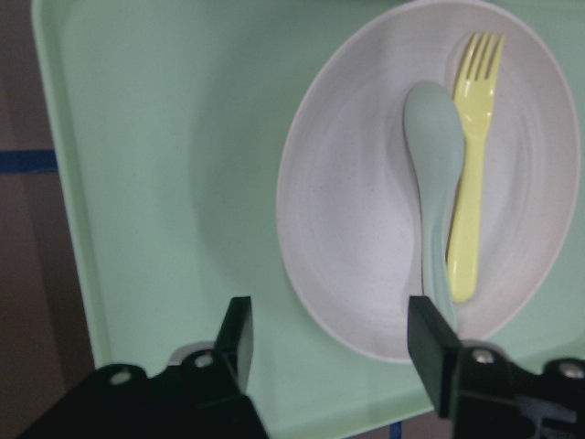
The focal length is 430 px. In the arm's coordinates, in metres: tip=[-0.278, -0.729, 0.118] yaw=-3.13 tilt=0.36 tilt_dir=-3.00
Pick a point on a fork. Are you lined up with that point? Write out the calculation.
Fork: at (480, 63)
Spot straight below the gripper: (274, 269)
Offset right in the image ≈ 0.119 m
Offset up in the image ≈ 0.110 m
Image right, in the arm's axes = (cos(yaw), sin(yaw)) = (cos(-3.13), sin(-3.13)) = (-1.000, -0.012)
Image up, in the arm's axes = (-sin(yaw), cos(yaw)) = (0.012, -1.000)
Move = offset right × image right + offset up × image up = 0.119 × (-1.000, -0.012) + 0.110 × (0.012, -1.000) = (-0.118, -0.111) m
Target = tip + move = (-0.278, -0.729) + (-0.118, -0.111) = (-0.396, -0.840) m
Distance to move = √((-0.118)² + (-0.111)²) = 0.162 m
Lined up (within 0.02 m)? 0.162 ≥ 0.02, so no
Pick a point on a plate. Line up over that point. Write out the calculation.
Plate: at (348, 214)
Spot straight below the gripper: (274, 269)
Offset right in the image ≈ 0.044 m
Offset up in the image ≈ 0.027 m
Image right, in the arm's axes = (cos(yaw), sin(yaw)) = (cos(-3.13), sin(-3.13)) = (-1.000, -0.012)
Image up, in the arm's axes = (-sin(yaw), cos(yaw)) = (0.012, -1.000)
Move = offset right × image right + offset up × image up = 0.044 × (-1.000, -0.012) + 0.027 × (0.012, -1.000) = (-0.044, -0.028) m
Target = tip + move = (-0.278, -0.729) + (-0.044, -0.028) = (-0.322, -0.757) m
Distance to move = √((-0.044)² + (-0.028)²) = 0.052 m
Lined up before moving (within 0.02 m)? 0.052 ≥ 0.02, so no
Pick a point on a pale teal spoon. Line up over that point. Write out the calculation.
Pale teal spoon: at (433, 130)
Spot straight below the gripper: (274, 269)
Offset right in the image ≈ 0.094 m
Offset up in the image ≈ 0.073 m
Image right, in the arm's axes = (cos(yaw), sin(yaw)) = (cos(-3.13), sin(-3.13)) = (-1.000, -0.012)
Image up, in the arm's axes = (-sin(yaw), cos(yaw)) = (0.012, -1.000)
Move = offset right × image right + offset up × image up = 0.094 × (-1.000, -0.012) + 0.073 × (0.012, -1.000) = (-0.093, -0.074) m
Target = tip + move = (-0.278, -0.729) + (-0.093, -0.074) = (-0.371, -0.803) m
Distance to move = √((-0.093)² + (-0.074)²) = 0.119 m
Lined up before moving (within 0.02 m)? 0.119 ≥ 0.02, so no
